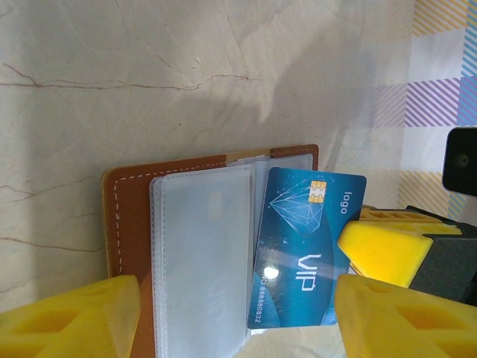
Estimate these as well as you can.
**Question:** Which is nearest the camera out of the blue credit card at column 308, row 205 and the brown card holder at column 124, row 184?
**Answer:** brown card holder

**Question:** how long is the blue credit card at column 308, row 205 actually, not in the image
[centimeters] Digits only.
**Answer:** 8.4

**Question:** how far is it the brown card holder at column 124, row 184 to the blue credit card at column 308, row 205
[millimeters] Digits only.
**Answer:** 91

